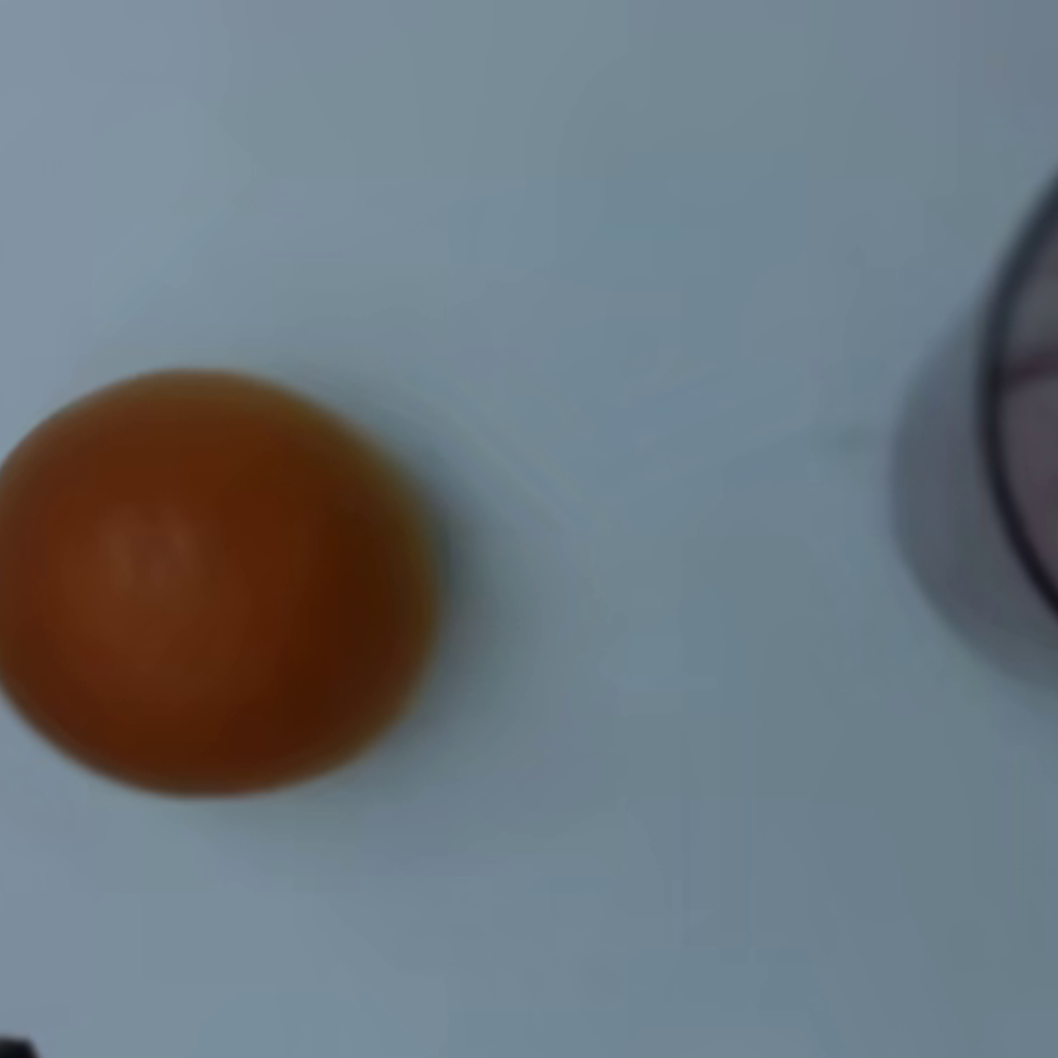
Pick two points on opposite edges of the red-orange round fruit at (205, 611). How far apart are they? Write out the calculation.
True size ≈ 6.0 cm
Endpoints: (205, 372), (205, 791)
Size in the image = 791 − 372 = 419 px
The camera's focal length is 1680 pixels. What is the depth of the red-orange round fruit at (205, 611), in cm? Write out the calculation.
Depth = focal length × true size / size in the image = 1680 × 6.0 / 419 = 24.1 cm
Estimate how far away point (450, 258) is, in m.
0.285
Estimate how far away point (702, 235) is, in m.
0.286
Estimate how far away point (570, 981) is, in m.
0.293
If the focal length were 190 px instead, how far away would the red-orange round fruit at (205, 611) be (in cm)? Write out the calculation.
Depth = focal length × true size / size in the image = 190 × 6.0 / 419 = 2.7 cm
